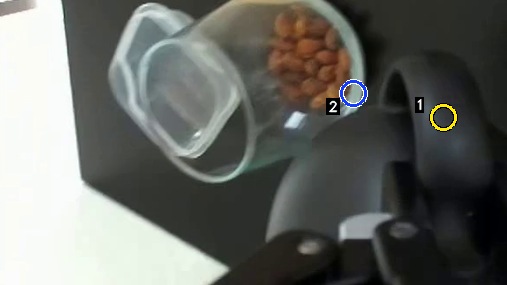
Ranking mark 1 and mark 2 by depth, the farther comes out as mark 2.
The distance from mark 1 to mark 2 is 213 mm.
